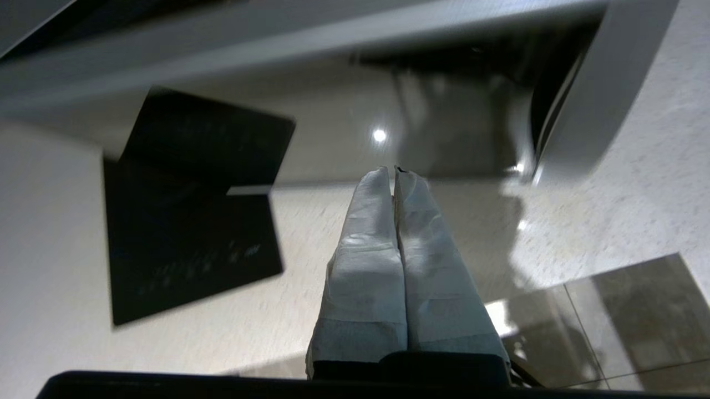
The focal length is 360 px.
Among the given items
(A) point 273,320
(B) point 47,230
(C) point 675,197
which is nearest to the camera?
(C) point 675,197

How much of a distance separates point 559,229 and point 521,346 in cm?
12.0

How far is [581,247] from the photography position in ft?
1.105

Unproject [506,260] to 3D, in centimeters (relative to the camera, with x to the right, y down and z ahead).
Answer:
(15.1, 6.0, 35.8)

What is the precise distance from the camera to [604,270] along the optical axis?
0.328m

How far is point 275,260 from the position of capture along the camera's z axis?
0.452m

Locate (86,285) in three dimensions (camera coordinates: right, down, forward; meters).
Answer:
(-0.435, 0.138, 0.577)

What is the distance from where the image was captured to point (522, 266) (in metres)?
0.352

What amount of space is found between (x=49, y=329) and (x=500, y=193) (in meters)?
0.728

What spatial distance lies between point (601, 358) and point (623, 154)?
0.628ft

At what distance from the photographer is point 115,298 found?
54.5cm

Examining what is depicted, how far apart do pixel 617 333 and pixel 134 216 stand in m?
0.637

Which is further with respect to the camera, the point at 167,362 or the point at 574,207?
the point at 167,362

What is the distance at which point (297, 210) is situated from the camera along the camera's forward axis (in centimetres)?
45.4

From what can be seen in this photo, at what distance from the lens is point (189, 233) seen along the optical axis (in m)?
0.509

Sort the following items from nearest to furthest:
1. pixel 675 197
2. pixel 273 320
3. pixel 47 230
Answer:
1. pixel 675 197
2. pixel 273 320
3. pixel 47 230

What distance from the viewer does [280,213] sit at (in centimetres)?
46.2

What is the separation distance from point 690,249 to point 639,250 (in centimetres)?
3.6

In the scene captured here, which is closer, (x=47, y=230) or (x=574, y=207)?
(x=574, y=207)

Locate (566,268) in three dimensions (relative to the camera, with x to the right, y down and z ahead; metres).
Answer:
(0.201, 0.065, 0.339)

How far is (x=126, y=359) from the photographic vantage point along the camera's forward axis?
0.519 metres

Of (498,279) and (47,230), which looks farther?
(47,230)

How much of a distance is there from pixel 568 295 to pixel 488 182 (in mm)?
131
